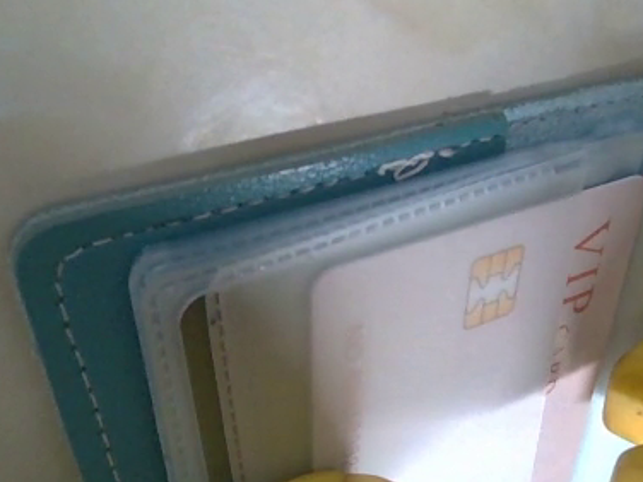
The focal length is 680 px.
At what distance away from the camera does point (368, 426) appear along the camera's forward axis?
8.7 centimetres

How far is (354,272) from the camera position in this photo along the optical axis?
7.4 centimetres

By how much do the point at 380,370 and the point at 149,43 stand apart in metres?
0.05

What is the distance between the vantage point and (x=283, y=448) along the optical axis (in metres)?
0.08

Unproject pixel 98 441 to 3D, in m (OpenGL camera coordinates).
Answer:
(-0.025, -0.022, -0.074)

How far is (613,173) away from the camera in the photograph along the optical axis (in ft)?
0.29

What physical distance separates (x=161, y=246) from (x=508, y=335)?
0.05 m

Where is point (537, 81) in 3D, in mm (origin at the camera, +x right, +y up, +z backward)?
(28, 20, -85)

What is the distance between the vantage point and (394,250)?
2.96 inches

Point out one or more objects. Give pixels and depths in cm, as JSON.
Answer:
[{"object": "open card holder", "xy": [82, 308], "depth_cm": 6.6}]

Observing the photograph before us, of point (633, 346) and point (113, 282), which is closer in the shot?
point (113, 282)

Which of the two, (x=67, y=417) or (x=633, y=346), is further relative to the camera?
(x=633, y=346)

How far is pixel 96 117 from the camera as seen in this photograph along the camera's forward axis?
6.2 centimetres

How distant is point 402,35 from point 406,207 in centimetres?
1.9

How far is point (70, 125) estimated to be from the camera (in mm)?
61

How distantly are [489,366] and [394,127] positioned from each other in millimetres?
37

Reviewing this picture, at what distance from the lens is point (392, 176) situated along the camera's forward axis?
7.7 cm

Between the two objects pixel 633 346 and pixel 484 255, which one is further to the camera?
pixel 633 346
